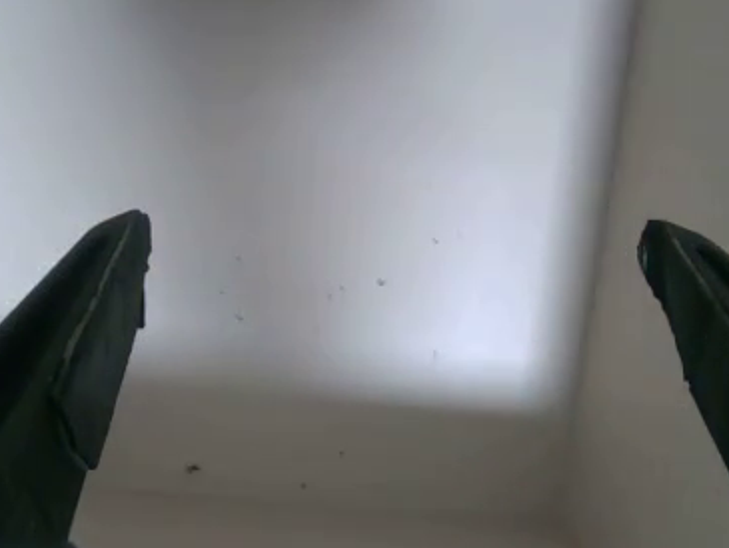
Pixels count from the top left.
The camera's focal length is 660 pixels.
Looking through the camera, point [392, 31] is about 29.9 cm away.
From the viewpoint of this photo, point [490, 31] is 30.2 cm away.
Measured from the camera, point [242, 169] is 31.0 cm away.
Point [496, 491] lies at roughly 34.0 cm from the camera.
